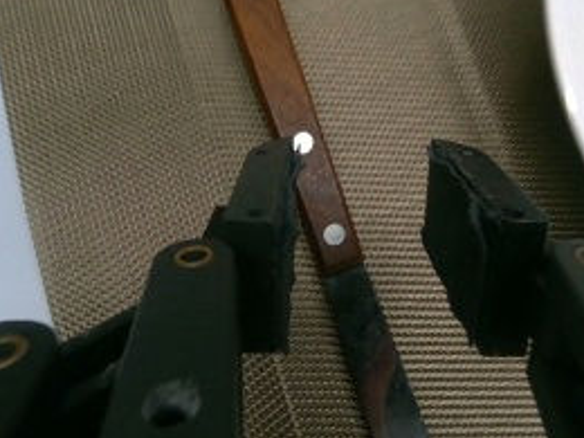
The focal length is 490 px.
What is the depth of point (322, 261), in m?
0.14
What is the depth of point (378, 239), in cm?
14.5
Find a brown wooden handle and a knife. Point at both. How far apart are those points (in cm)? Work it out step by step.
Brown wooden handle: at (268, 48), depth ≈ 14.5 cm
Knife: at (387, 398), depth ≈ 13.3 cm
Difference in the image plane ≈ 10.4 cm
Depth difference = 14.5 − 13.3 = 1.2 cm
Total distance = √(difference in the image plane² + depth difference²) = √(10.4² + 1.2²) = 10.5 cm
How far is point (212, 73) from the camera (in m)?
0.15
